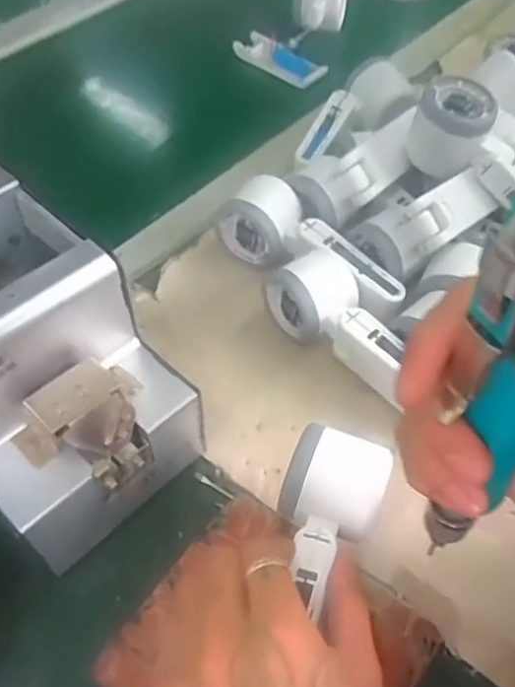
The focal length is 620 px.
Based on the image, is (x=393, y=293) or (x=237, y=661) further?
(x=393, y=293)

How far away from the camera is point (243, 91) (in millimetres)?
1211

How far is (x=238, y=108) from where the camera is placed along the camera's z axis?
1.253 metres

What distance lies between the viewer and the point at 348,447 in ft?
1.137

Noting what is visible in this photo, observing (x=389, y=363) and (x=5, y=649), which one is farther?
(x=389, y=363)

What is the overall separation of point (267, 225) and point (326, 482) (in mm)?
239

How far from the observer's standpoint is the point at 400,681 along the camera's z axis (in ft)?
0.969

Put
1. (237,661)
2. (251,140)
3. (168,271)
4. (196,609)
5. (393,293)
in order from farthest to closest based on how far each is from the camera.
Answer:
(251,140) > (168,271) > (393,293) > (196,609) > (237,661)

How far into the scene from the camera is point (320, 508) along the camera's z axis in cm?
32.8

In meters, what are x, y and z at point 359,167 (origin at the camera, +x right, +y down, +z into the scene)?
(0.081, -0.134, 0.500)

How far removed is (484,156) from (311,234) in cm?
14.0

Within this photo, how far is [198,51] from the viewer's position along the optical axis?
1.150 meters

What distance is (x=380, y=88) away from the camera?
613 millimetres

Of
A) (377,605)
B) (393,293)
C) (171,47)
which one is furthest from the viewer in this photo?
(171,47)

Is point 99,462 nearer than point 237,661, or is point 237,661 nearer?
point 237,661

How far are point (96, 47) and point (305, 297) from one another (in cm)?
90.0

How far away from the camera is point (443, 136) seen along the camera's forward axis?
46.9cm

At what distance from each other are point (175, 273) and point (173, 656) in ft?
1.086

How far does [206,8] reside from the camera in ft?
3.530

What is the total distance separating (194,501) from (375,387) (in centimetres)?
15.3

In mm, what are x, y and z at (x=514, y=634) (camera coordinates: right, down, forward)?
(157, 176, 346)

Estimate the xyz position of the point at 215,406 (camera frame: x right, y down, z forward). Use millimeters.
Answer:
(-29, 46, 443)

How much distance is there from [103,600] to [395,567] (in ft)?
0.590
